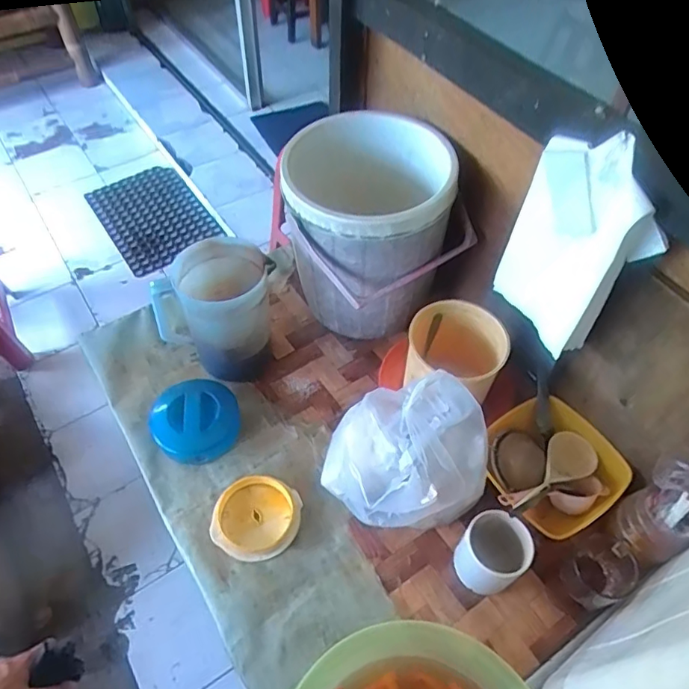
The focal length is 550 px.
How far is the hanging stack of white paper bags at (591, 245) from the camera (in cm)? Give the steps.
Edges: (633, 134), (494, 292)
Real size ~ 25.0 cm
Apparent size = sqrt((633 - 494)**2 + (292 - 134)**2) = 210 px
Distance = focal length * real size / apparent size = 550 * 25.0 / 210 = 65.5 cm
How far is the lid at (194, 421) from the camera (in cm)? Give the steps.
Edges: (148, 421), (241, 421)
Real size ~ 14.3 cm
Apparent size = 241 - 148 = 93 px
Distance = focal length * real size / apparent size = 550 * 14.3 / 93 = 84.6 cm
